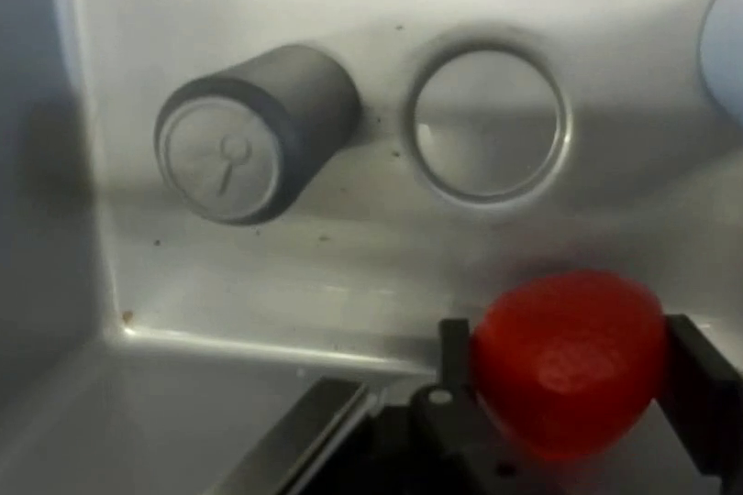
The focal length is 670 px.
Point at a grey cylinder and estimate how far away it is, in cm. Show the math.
Position in the image: (256, 123)
Edge pixels: (233, 67), (288, 206)
Apparent span = √((288 - 233)² + (206 - 67)²) = 149 px
Physical span ≈ 2.8 cm
Distance from the camera = focal length · physical span / apparent span = 670 · 2.8 / 149 = 12.6 cm
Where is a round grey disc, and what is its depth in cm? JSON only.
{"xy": [219, 150], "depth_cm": 12.5}
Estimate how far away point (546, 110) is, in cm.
17.2
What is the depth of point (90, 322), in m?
0.190
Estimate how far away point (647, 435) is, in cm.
16.6
